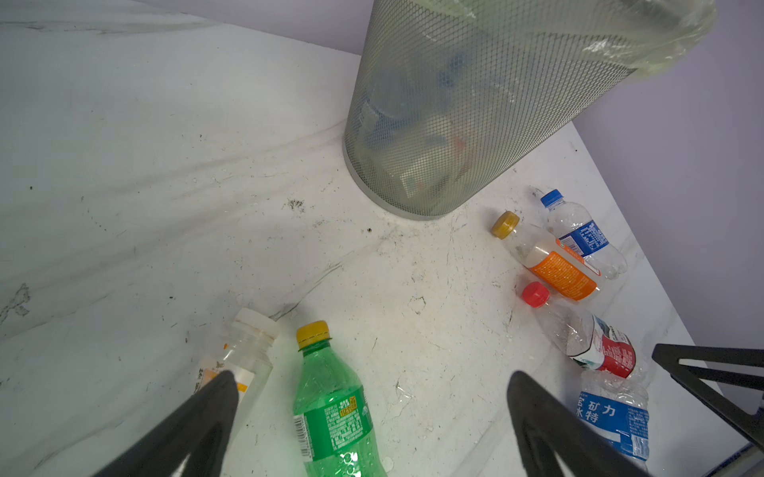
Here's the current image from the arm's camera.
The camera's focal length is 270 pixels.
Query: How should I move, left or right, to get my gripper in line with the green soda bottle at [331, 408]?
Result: left
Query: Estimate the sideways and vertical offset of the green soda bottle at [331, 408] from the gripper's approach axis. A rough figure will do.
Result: 3 cm to the left / 12 cm down
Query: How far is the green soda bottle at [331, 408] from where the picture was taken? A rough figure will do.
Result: approx. 21 cm
